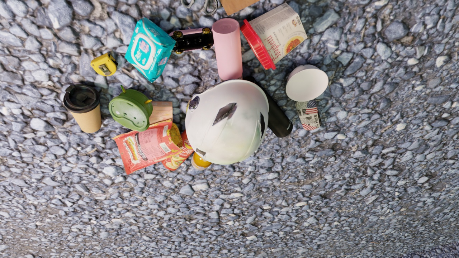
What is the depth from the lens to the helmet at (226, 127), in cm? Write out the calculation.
Opposite edges: (227, 80), (226, 164)
Physical size across the view ≈ 22.4 cm
Size in pixels = √((227 - 226)² + (164 - 80)²) = 84 px
Focal length ≈ 330 px
Distance = focal length × physical size / size in pixels = 330 × 22.4 / 84 = 88.0 cm
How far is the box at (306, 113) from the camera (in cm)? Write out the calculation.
Opposite edges: (304, 101), (312, 130)
Physical size across the view ≈ 9.5 cm
Size in pixels = √((312 - 304)² + (130 - 101)²) = 30 px
Distance = focal length × physical size / size in pixels = 330 × 9.5 / 30 = 104.5 cm
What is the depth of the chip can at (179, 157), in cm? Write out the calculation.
Opposite edges: (187, 136), (164, 167)
Physical size across the view ≈ 12.6 cm
Size in pixels = √((187 - 164)² + (167 - 136)²) = 39 px
Distance = focal length × physical size / size in pixels = 330 × 12.6 / 39 = 106.6 cm
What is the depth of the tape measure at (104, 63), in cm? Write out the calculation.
Opposite edges: (97, 57), (112, 75)
Physical size across the view ≈ 6.0 cm
Size in pixels = √((112 - 97)² + (75 - 57)²) = 23 px
Distance = focal length × physical size / size in pixels = 330 × 6.0 / 23 = 86.1 cm
